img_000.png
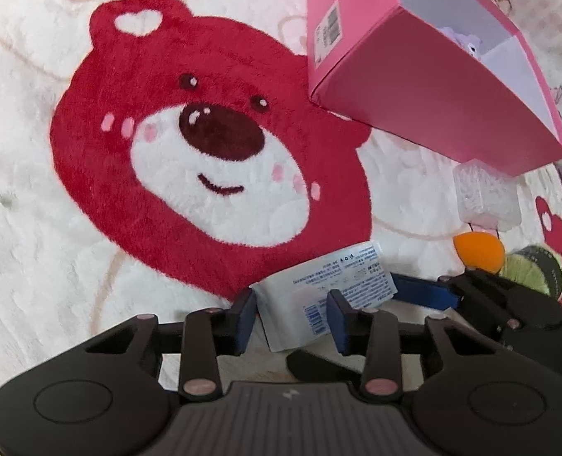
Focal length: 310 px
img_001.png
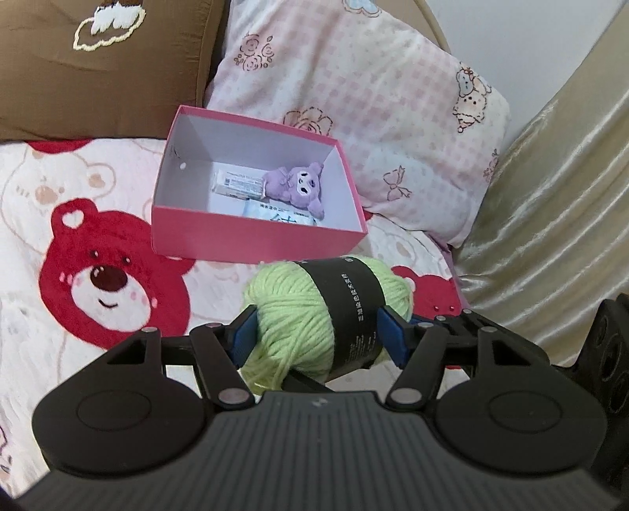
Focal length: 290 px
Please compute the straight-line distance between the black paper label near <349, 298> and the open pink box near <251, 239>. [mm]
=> 253 mm.
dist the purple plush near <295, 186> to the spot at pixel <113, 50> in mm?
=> 418 mm.
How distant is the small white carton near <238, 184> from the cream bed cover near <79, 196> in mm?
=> 272 mm.
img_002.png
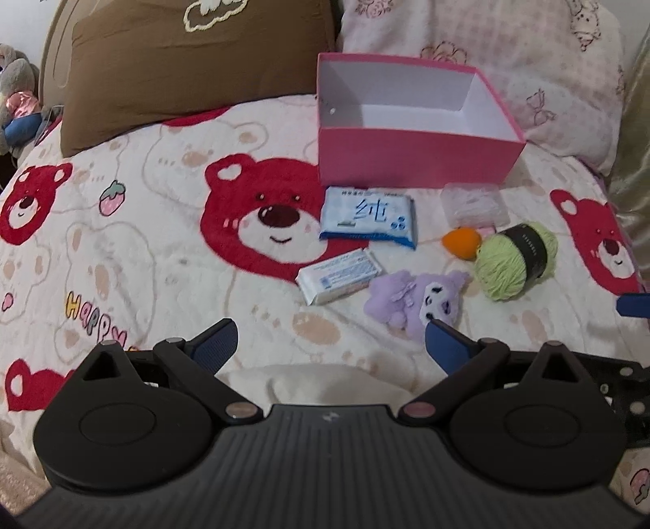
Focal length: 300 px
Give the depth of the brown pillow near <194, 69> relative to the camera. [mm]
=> 447 mm.
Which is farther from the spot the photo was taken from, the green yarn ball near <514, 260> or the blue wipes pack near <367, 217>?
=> The blue wipes pack.
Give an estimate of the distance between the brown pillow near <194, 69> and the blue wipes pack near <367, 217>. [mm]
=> 421 mm.
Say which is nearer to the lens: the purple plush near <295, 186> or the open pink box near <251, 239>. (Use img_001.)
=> The open pink box.
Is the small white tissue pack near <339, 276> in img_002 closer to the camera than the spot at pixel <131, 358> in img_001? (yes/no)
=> No.
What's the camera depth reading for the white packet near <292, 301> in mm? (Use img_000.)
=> 155 mm.
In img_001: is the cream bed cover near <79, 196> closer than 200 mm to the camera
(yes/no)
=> No.
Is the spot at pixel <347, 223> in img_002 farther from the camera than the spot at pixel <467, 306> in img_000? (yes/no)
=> Yes.
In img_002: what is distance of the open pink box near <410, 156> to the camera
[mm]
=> 365 mm.
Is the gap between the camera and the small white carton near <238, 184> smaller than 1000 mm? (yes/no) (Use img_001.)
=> Yes.
